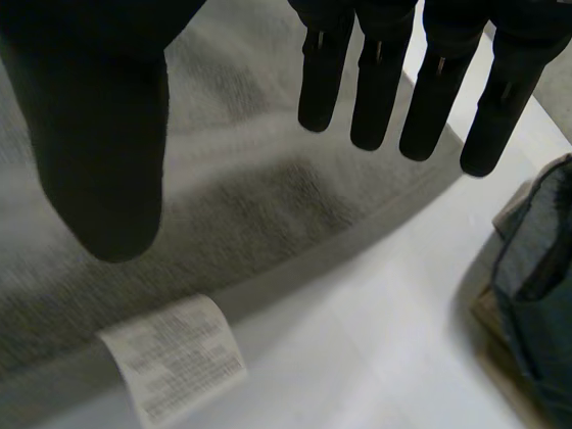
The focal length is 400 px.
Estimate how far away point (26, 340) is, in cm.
15.1
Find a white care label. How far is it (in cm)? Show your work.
Pixel: (178, 358)
Edges: (126, 385), (233, 336)
Apparent size = sqrt((233 - 126)^2 + (385 - 336)^2) = 118 px
True size ≈ 5.0 cm
Distance from the camera = focal length * true size / apparent size = 400 * 5.0 / 118 = 16.9 cm
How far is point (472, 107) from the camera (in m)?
0.45
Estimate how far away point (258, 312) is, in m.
0.20
